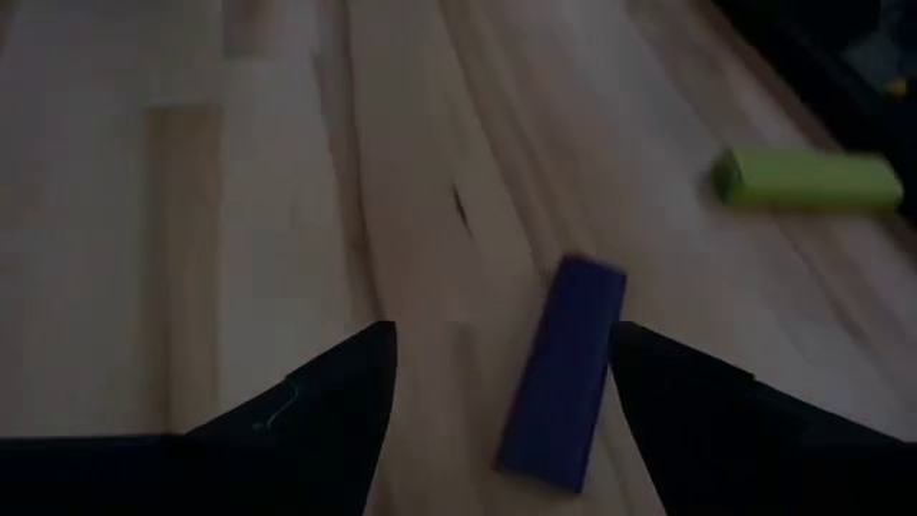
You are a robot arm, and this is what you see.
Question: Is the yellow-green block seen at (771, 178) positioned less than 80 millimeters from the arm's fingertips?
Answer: no

